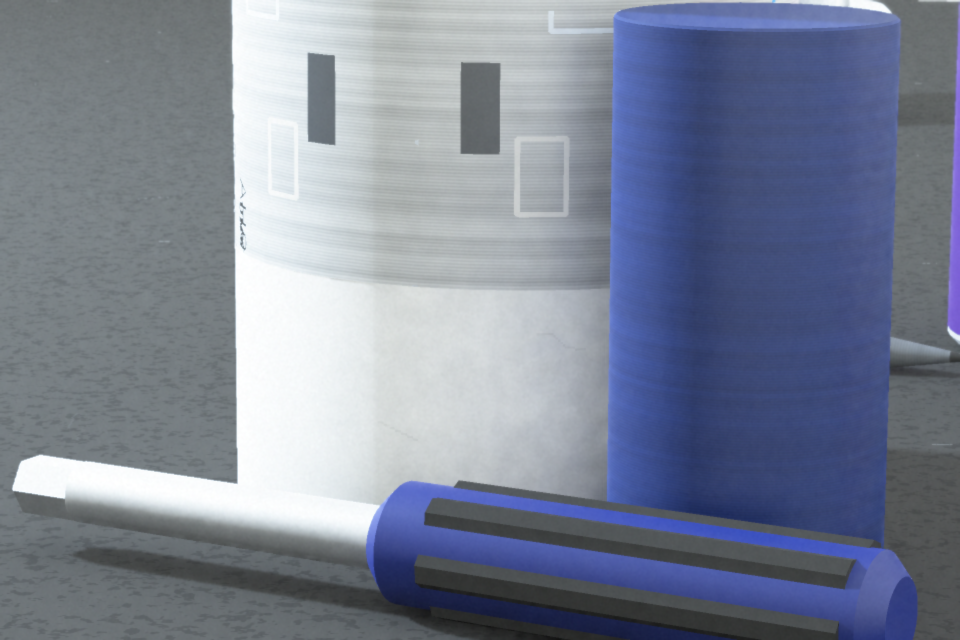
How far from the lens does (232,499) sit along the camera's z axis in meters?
0.427

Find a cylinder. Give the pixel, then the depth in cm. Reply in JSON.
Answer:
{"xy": [753, 262], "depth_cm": 40.1}

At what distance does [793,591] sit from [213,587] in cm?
9.1

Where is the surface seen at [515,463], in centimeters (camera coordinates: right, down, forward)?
(0.5, 2.1, 44.2)

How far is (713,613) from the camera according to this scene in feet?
1.263

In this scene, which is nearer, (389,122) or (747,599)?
(747,599)

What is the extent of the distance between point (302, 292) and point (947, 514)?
0.107 meters

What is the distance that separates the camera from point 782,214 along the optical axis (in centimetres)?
40.0

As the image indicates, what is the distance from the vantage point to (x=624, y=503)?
0.419 meters

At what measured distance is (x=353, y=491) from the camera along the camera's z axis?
45.0 cm

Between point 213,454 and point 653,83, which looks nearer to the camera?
point 653,83

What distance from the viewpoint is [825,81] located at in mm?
398

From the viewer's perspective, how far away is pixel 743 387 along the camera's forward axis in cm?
40.4

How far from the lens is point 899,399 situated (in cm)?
55.1

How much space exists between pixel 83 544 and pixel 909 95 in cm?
60.1

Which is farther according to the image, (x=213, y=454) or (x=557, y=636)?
(x=213, y=454)

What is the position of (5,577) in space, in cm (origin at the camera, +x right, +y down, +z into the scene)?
(-6.8, 3.7, 43.3)

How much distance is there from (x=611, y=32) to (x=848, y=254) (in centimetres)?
5.2
